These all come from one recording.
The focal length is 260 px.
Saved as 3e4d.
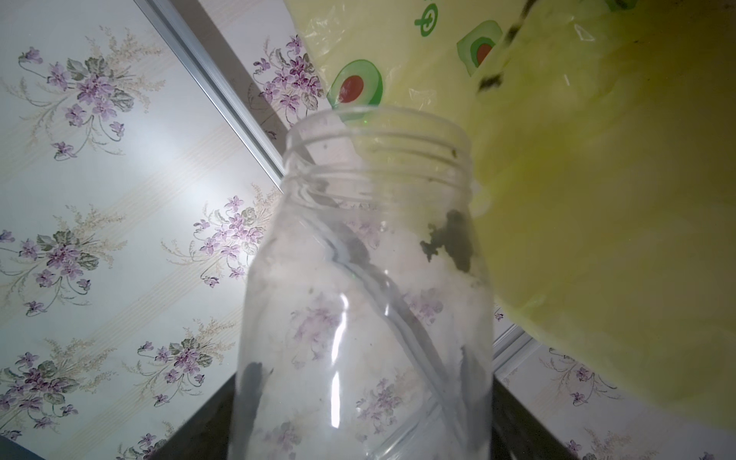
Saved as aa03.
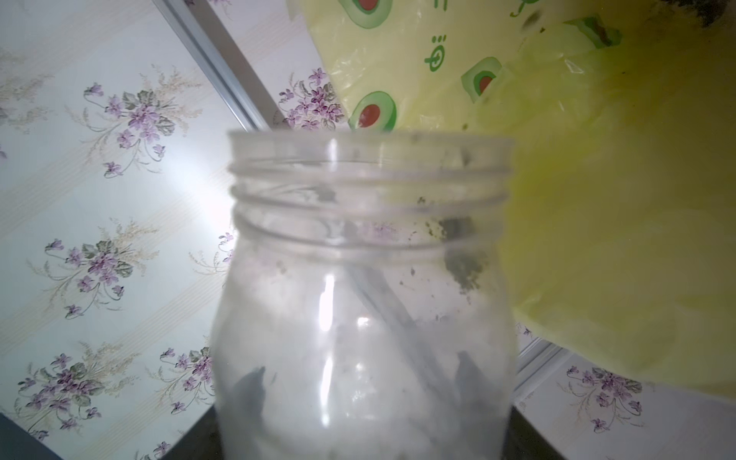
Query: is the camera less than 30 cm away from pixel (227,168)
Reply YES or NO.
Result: NO
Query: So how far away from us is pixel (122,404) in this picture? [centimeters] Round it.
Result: Roughly 43 cm
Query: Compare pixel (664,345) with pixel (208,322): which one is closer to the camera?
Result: Pixel (664,345)
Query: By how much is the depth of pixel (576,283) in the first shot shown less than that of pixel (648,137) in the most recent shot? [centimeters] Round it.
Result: 4 cm
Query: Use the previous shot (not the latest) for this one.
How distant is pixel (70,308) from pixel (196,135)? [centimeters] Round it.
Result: Roughly 30 cm
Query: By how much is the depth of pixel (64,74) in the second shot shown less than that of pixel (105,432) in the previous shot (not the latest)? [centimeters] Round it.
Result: 8 cm
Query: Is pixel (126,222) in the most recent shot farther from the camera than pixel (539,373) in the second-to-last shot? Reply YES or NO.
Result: NO
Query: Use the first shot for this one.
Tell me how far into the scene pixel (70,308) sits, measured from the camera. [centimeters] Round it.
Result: Roughly 37 cm
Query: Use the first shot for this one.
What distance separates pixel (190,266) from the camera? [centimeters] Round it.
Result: Roughly 40 cm
